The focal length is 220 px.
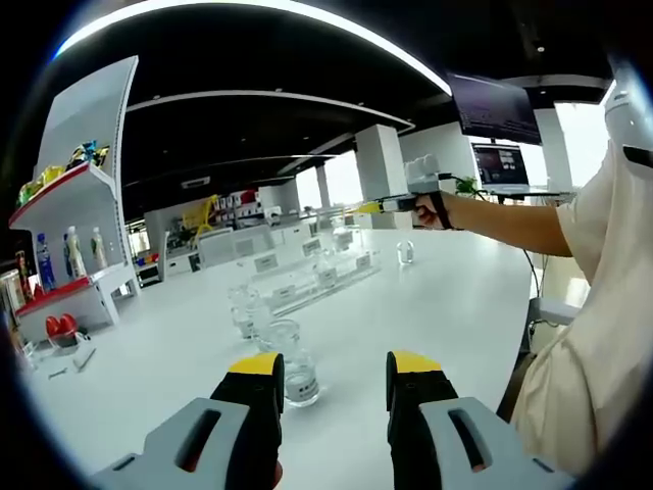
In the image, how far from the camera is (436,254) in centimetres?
60.8

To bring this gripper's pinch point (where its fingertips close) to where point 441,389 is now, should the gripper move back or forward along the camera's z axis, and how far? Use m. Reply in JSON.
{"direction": "back", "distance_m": 0.060}

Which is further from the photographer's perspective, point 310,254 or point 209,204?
point 209,204

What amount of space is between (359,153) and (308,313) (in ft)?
16.002

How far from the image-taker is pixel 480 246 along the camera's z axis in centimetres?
59.2

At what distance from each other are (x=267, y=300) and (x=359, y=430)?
297 millimetres

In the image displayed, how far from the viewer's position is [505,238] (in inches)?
12.32

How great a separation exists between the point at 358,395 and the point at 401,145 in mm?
5952

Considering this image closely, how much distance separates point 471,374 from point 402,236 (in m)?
0.847

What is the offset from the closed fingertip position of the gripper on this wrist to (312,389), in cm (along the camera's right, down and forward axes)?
(-1.8, 9.1, 6.0)

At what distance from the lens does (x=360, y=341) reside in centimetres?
28.8

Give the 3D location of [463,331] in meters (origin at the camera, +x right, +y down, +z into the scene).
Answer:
(0.182, 0.115, 0.246)

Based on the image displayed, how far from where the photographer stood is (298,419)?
0.541 ft

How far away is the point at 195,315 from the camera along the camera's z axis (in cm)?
44.7

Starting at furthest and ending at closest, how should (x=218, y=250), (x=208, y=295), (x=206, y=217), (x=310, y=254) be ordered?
1. (x=206, y=217)
2. (x=218, y=250)
3. (x=208, y=295)
4. (x=310, y=254)

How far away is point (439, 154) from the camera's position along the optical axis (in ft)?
14.359

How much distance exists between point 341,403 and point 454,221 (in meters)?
0.370

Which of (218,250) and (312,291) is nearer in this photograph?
(312,291)

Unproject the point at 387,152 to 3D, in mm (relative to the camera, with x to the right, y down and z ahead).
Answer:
(1154, -2071, 4225)

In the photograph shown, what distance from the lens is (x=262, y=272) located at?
432 millimetres

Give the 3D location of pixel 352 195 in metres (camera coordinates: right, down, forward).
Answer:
(0.472, -1.330, 5.256)

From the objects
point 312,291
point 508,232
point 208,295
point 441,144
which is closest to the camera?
point 508,232

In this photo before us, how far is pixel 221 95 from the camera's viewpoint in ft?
6.578

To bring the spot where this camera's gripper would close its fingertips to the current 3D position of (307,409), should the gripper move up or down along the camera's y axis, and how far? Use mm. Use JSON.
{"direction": "down", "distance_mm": 116}

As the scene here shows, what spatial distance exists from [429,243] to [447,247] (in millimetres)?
105

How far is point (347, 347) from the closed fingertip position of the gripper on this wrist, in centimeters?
17.8

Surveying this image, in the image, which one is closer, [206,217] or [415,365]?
[415,365]
